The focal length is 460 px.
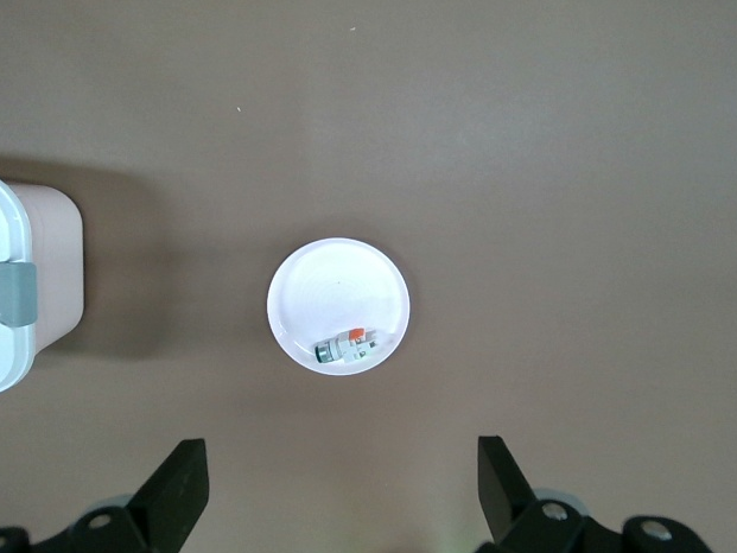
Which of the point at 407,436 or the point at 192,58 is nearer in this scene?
the point at 192,58

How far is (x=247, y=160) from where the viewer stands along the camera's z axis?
22.74 inches

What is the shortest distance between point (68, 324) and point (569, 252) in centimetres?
64.7

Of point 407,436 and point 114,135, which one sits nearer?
point 114,135

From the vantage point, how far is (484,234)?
592 millimetres

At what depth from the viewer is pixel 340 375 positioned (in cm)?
63.3

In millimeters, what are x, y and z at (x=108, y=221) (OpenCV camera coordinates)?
(-337, -72, 595)

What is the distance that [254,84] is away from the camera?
0.559 meters

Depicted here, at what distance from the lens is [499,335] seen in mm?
620

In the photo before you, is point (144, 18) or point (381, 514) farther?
point (381, 514)

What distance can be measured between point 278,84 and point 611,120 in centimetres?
41.3

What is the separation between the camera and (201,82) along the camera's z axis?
0.559 meters

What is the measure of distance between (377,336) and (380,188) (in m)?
0.193

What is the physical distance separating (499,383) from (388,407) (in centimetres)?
15.7

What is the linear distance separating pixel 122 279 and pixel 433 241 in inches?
16.31

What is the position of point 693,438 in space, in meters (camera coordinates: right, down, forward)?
(0.466, 0.232, 0.647)

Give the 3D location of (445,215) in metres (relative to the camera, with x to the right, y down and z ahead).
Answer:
(0.099, -0.078, 0.588)

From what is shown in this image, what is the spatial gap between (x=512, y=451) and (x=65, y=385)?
0.638m

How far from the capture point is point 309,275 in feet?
1.974

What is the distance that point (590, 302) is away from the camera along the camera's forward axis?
60.9cm

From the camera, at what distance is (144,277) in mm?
609
